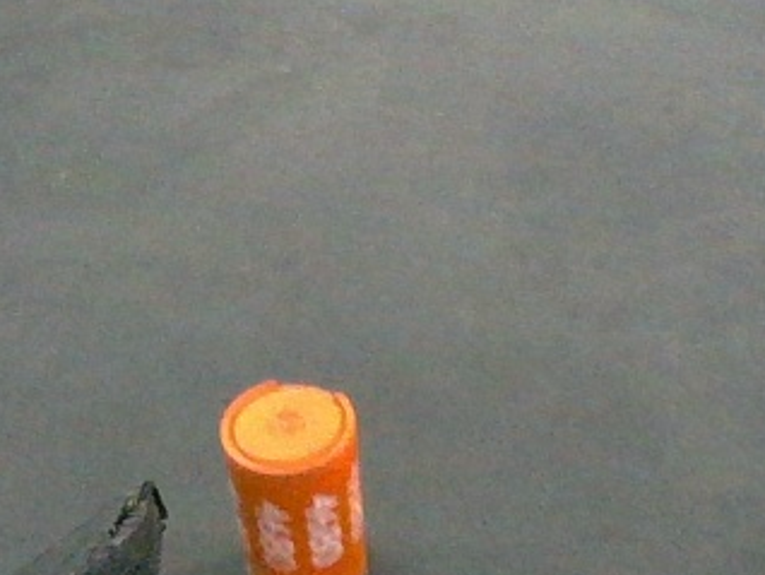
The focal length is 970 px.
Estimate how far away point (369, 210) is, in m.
0.62
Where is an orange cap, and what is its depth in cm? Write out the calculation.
Position in the image: (294, 496)
Endpoints: (236, 504), (361, 495)
Size in the image = √((361 − 236)² + (504 − 495)²) = 125 px
True size ≈ 4.4 cm
Depth = focal length × true size ÷ size in the image = 970 × 4.4 ÷ 125 = 34.1 cm
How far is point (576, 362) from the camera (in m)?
0.49
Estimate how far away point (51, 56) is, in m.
0.84
